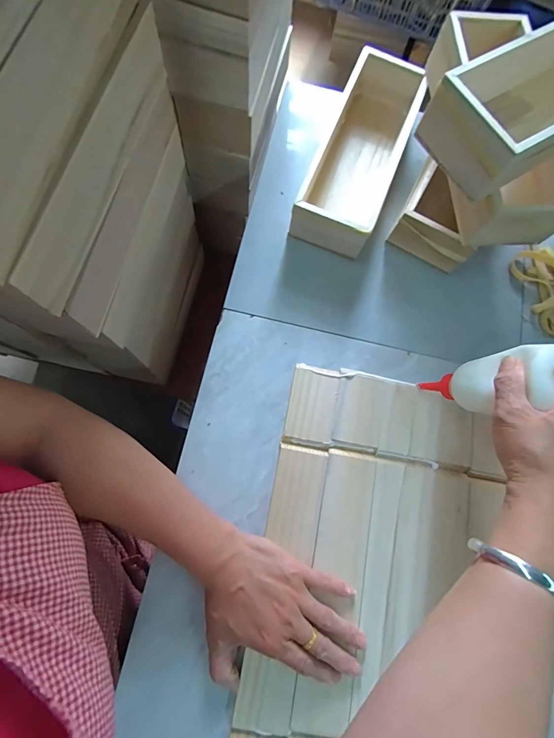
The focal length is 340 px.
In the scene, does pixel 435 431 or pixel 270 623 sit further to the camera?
pixel 435 431

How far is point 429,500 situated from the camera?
39.4cm

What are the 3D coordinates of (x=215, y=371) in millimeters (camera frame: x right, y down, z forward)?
(-77, 3, 420)

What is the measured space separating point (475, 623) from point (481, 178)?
369mm

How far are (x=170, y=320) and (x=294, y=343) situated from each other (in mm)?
244

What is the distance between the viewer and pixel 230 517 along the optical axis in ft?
1.24

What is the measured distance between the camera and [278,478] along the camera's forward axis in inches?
15.29

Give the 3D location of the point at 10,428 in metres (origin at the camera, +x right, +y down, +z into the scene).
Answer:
(-0.185, 0.041, 0.234)

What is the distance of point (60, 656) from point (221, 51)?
0.54 metres

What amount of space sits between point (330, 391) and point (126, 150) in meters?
0.33

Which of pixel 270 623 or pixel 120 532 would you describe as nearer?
pixel 270 623

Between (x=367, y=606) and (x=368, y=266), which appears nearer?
(x=367, y=606)

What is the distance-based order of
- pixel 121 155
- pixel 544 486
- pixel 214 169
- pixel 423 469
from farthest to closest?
pixel 214 169, pixel 423 469, pixel 121 155, pixel 544 486

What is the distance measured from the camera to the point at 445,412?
1.365 feet

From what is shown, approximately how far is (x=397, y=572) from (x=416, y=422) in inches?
6.54

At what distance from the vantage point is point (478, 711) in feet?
0.58

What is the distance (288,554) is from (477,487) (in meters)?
0.23

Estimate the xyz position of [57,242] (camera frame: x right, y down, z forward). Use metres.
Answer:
(-0.167, -0.096, 0.256)

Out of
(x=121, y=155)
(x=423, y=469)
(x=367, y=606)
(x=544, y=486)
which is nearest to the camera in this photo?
(x=544, y=486)

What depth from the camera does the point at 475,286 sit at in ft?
1.54

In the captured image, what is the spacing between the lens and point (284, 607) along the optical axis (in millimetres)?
322

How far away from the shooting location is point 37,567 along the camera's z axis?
7.95 inches

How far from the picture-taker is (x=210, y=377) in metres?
0.42
